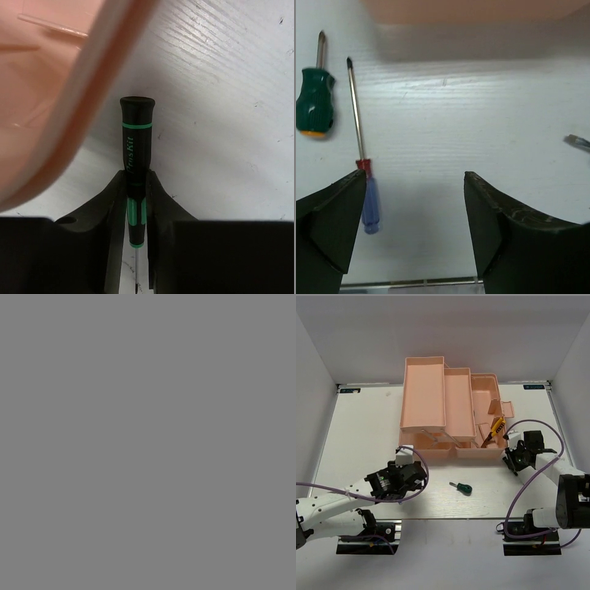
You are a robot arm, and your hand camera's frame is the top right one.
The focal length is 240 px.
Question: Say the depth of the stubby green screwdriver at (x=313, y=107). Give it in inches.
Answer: 7.8

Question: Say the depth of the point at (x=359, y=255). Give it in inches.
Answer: 9.5

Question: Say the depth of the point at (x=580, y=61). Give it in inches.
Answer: 9.8

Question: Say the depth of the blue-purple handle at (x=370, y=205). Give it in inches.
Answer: 9.0

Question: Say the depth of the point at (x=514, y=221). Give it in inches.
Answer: 2.8

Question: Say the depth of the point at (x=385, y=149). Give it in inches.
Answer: 9.3

